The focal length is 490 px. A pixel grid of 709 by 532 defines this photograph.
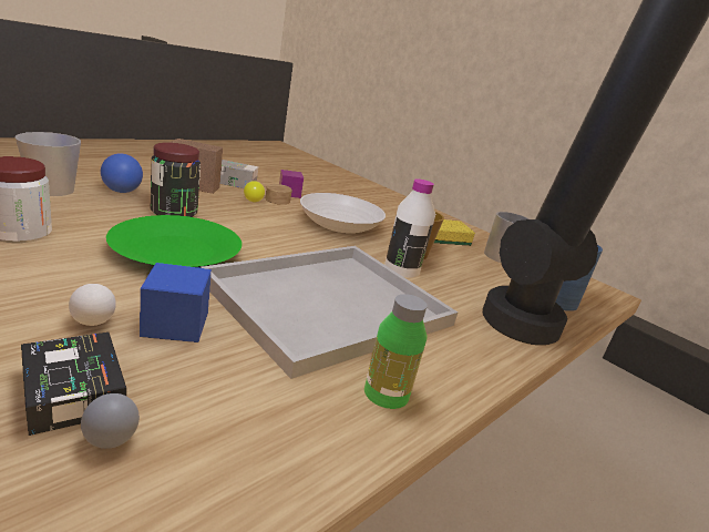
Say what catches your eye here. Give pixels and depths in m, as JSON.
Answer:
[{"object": "bottle", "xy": [397, 354], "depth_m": 0.451}, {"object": "cylinder", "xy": [278, 194], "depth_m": 0.952}, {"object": "plate", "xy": [174, 241], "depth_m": 0.715}, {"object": "cup", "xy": [53, 157], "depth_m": 0.757}]

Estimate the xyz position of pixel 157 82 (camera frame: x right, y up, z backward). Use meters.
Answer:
(-0.471, 0.439, -1.180)

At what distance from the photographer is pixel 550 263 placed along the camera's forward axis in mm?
590

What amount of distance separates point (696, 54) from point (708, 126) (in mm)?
327

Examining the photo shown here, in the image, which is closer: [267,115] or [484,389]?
[484,389]

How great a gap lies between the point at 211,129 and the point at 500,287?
3.110 ft

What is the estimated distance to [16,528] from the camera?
30.8 cm

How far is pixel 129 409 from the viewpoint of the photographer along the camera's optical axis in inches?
14.49

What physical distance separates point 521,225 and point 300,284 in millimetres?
298

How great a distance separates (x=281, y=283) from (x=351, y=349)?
0.17m

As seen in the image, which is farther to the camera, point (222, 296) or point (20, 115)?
point (20, 115)

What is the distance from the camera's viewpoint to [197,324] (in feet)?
1.65

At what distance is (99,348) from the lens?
0.43m

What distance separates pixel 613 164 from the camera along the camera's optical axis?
55.1cm

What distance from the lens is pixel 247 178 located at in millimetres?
1000

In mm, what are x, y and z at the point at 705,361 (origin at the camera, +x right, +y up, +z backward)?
(1424, -389, -2000)

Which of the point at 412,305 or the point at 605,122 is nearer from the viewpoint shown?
the point at 412,305

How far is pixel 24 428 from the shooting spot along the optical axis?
0.38m
